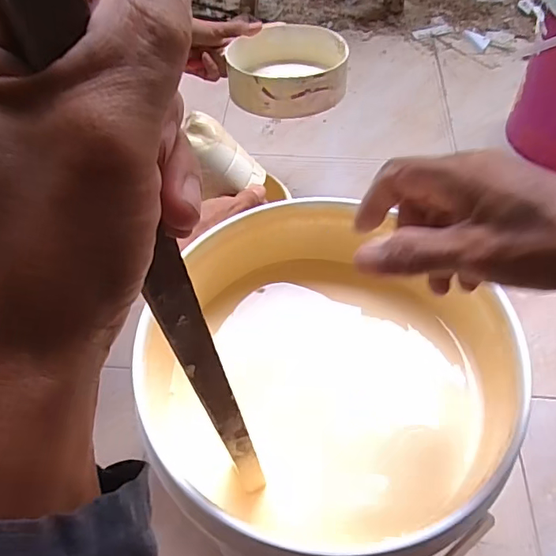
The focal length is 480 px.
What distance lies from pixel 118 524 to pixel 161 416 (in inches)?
8.08

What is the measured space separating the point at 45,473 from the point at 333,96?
2.102 ft

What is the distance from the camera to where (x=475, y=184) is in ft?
0.795

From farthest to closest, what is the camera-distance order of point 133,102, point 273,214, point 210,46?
point 210,46 > point 273,214 > point 133,102

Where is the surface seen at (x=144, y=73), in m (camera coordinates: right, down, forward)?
(-0.034, -0.052, 0.123)

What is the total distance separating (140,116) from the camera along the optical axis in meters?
0.124

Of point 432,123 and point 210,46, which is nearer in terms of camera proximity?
point 210,46

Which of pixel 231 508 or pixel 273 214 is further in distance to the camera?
pixel 273 214

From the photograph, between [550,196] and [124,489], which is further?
[550,196]

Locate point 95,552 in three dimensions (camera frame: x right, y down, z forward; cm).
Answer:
(-5.5, 8.3, 14.7)

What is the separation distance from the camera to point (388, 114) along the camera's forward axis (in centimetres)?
105.3

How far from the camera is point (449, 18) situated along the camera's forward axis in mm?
1310

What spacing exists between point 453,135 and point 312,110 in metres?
0.468

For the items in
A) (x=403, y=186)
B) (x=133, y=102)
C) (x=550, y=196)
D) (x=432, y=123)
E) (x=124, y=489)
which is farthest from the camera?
(x=432, y=123)

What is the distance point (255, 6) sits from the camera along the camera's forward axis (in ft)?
4.476

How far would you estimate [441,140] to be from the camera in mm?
987

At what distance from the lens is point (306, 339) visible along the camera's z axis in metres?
0.552

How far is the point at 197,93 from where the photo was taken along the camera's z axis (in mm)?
1017

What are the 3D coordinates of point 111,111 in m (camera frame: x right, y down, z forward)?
(-0.041, -0.041, 0.119)

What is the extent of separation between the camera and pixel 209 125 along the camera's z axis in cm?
55.4

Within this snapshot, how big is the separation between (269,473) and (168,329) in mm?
237

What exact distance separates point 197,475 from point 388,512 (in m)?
0.151

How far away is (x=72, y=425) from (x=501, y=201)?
208 mm
